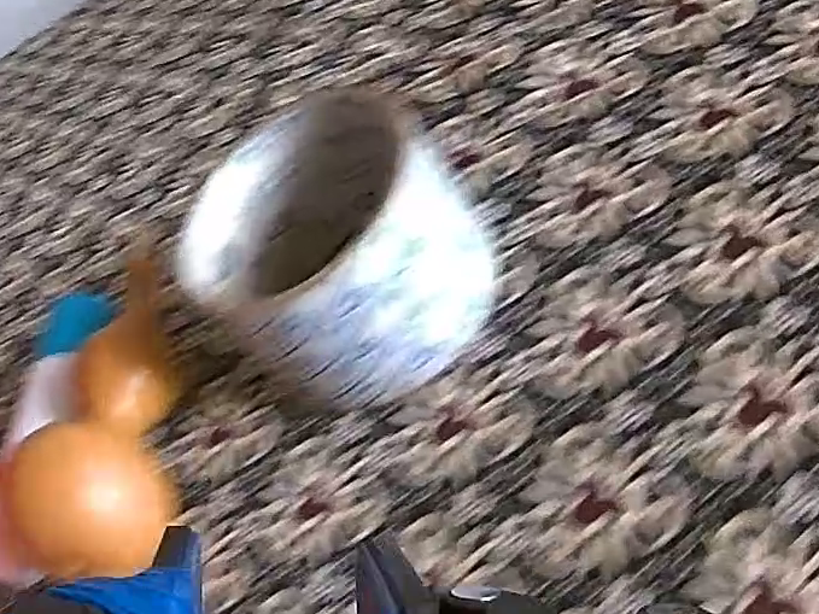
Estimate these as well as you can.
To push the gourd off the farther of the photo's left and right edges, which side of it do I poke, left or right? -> left
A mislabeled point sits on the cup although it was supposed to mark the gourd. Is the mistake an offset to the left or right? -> right
